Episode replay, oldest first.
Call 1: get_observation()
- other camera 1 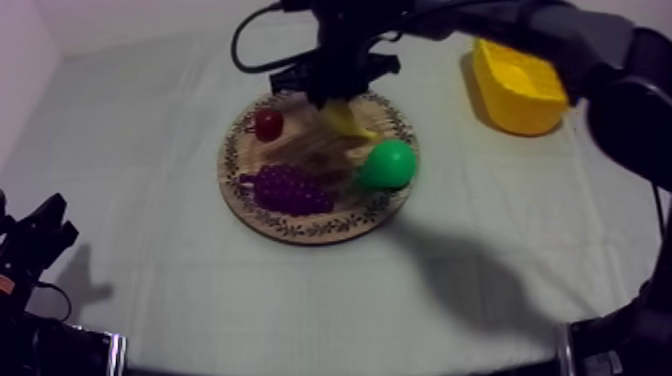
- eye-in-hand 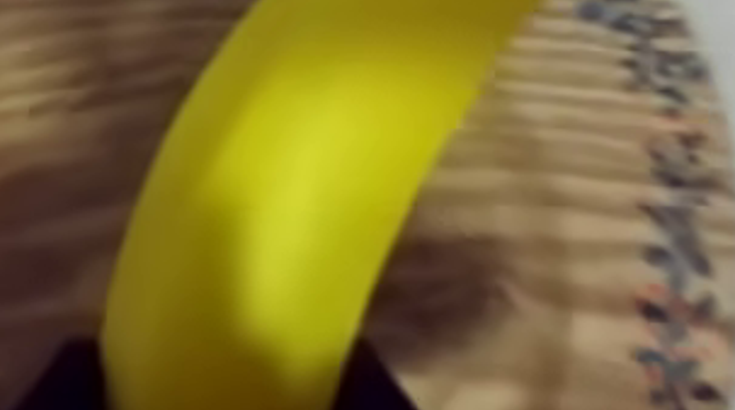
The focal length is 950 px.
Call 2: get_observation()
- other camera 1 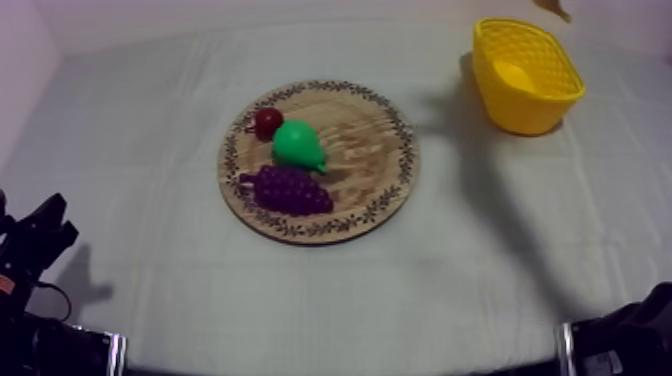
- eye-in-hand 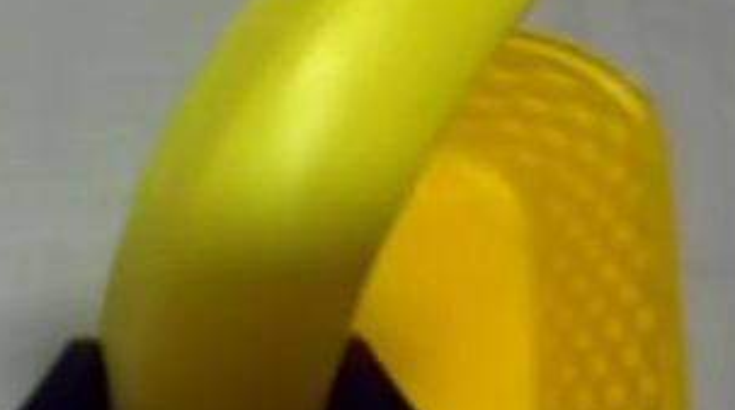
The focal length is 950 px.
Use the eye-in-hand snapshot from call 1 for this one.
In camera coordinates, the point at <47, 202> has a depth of 8.4 inches.
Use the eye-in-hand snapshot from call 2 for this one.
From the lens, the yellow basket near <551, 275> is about 18.4 inches away.
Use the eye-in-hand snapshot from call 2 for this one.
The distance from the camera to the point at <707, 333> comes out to 19.4 inches.
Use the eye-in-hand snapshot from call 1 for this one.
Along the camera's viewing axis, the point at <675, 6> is 8.5 inches out.
